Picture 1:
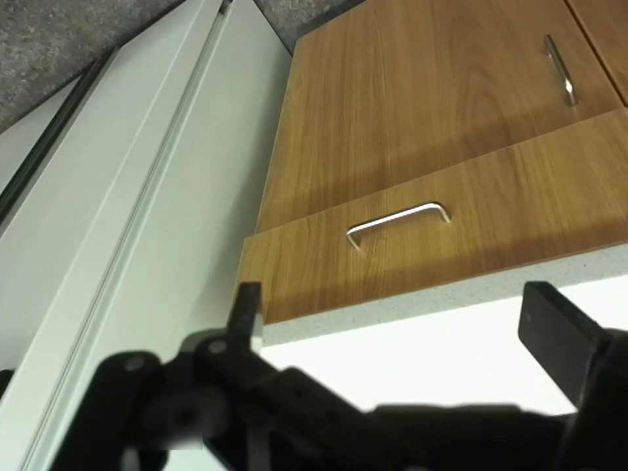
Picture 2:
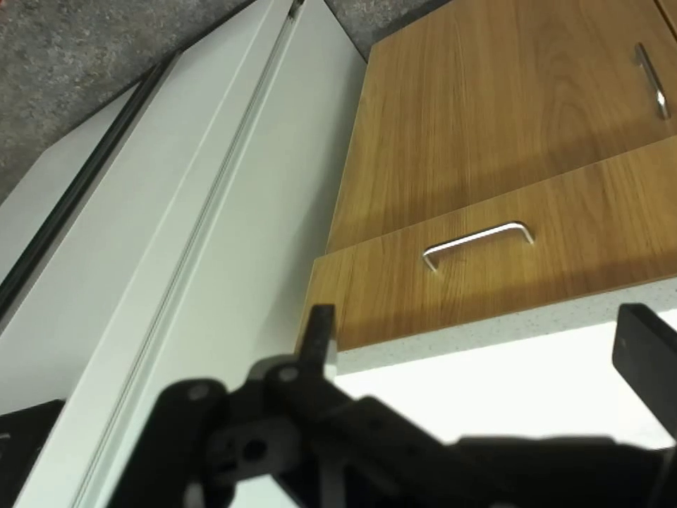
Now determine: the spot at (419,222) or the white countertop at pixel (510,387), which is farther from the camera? The spot at (419,222), I'd say.
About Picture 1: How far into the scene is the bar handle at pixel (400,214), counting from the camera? 51.7cm from the camera.
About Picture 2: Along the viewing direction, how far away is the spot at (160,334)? It's roughly 56.4cm from the lens.
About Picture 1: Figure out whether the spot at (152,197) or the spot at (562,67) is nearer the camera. The spot at (562,67), by the look of it.
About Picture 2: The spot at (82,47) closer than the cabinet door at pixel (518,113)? no
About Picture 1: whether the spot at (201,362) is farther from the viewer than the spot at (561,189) no
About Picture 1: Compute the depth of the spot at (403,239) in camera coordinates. It's roughly 51.3cm from the lens.
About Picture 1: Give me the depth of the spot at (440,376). Close to 51.6cm.
